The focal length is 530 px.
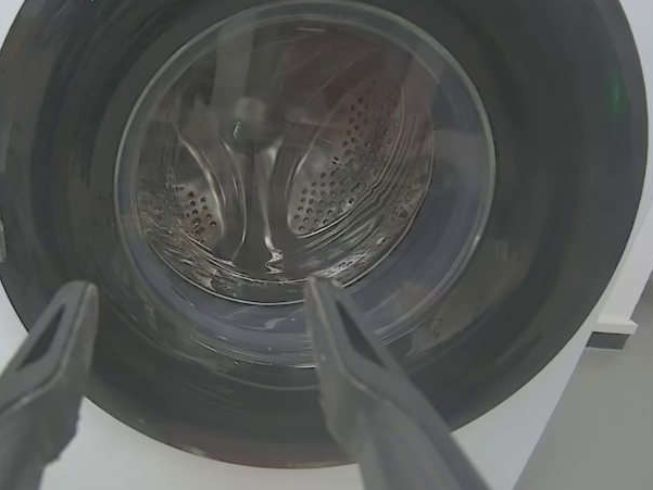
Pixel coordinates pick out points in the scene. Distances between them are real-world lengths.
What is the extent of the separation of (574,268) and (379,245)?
6.30 inches

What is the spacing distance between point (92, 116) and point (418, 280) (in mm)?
318

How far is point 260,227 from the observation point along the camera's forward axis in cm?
50.0

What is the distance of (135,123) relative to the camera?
40.4cm

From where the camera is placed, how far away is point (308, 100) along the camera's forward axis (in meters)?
0.449

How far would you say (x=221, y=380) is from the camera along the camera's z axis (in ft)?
1.567

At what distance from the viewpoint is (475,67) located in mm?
412

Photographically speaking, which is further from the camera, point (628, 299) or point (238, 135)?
point (628, 299)

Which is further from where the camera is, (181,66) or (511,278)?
(511,278)

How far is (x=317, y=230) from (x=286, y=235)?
3.0cm

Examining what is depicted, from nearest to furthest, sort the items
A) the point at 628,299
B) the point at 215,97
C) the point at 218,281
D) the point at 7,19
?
the point at 7,19 < the point at 215,97 < the point at 218,281 < the point at 628,299

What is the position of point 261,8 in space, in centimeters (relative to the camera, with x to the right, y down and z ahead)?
(-4.6, -16.8, 38.2)

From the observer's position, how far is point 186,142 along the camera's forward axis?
0.442 meters

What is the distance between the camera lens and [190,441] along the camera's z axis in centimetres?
47.7

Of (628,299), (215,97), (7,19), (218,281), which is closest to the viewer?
(7,19)

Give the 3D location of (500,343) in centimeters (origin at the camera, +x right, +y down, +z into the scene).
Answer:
(14.3, 8.5, 48.9)

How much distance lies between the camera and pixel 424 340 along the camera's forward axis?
19.47 inches

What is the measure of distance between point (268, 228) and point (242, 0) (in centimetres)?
20.4

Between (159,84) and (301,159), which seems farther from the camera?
(301,159)

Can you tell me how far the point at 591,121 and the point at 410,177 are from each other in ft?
0.460

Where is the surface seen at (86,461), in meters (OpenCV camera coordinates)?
(-0.245, 0.225, 0.510)

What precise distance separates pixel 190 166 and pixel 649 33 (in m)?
0.365

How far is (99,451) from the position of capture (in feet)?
1.671
